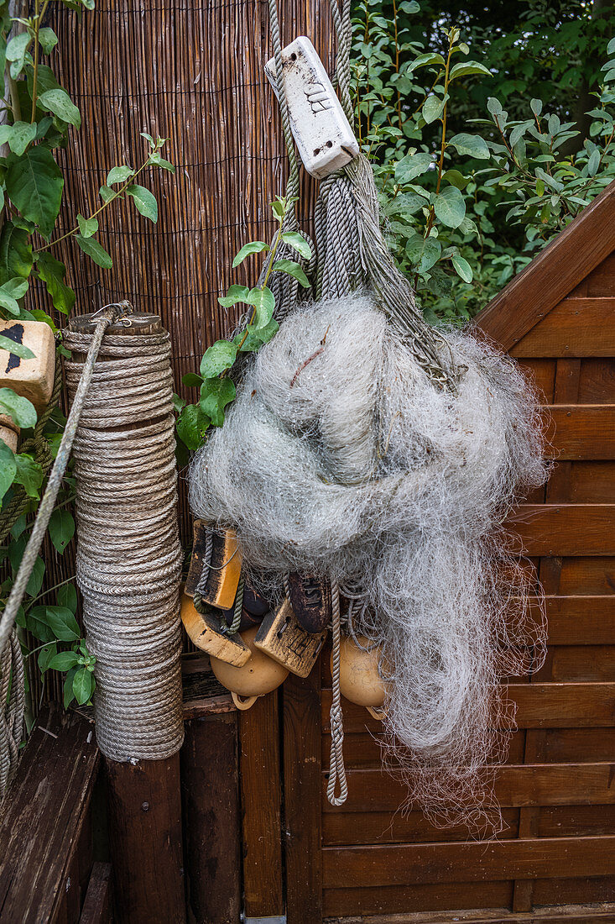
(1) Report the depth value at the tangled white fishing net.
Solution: 4.3 ft
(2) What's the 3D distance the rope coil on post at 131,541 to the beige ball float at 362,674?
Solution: 1.5 ft
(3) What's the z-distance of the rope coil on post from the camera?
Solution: 4.5 ft
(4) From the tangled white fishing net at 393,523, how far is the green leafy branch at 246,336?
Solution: 1.3 ft
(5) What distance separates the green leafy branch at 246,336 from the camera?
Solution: 4.5 ft
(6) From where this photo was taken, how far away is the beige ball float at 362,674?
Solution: 4.8 ft
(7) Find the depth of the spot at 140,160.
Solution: 4.8 ft
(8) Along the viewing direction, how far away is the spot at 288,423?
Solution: 4.3 ft
